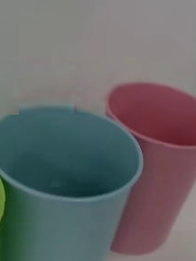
Between the spot at 144,96 and the spot at 171,171, the lens is nearest to the spot at 171,171.
Relative to the camera, the spot at 52,187 sits at a depth of 20 inches.
The spot at 2,15 is at a depth of 18 inches.
Judging by eye, the spot at 26,119 is 17 inches from the camera.
The photo places the spot at 176,79 at a depth of 31 inches.
The distance between the camera and the spot at 18,234 comes out to 14 inches.
Between the spot at 2,15 and the spot at 176,79, the distance is 17 inches.
Measured point to point, the spot at 18,234 and the spot at 144,96 are 12 inches apart.
